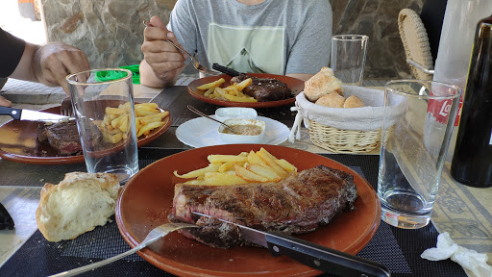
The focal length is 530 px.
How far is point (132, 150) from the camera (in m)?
0.689
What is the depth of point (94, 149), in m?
0.662
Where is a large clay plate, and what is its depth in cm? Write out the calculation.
Position in the image: (284, 79)
Endpoints: (188, 90), (303, 89)
Apparent size = sqrt((303 - 188)^2 + (90 - 89)^2) = 115 px
Actual size: about 24.3 cm
Distance from the camera = focal length * actual size / apparent size = 530 * 24.3 / 115 = 112.0 cm
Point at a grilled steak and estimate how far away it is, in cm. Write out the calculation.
Position in the image: (265, 206)
Endpoints: (169, 217), (356, 192)
Apparent size = sqrt((356 - 169)^2 + (217 - 192)^2) = 189 px
Actual size: about 19.3 cm
Distance from the camera = focal length * actual size / apparent size = 530 * 19.3 / 189 = 54.1 cm
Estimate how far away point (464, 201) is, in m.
0.652
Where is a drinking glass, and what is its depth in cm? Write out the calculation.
Position in the image: (414, 149)
Endpoints: (401, 226), (426, 82)
Apparent size = sqrt((426 - 401)^2 + (226 - 82)^2) = 146 px
Actual size: about 16.4 cm
Distance from the camera = focal length * actual size / apparent size = 530 * 16.4 / 146 = 59.5 cm
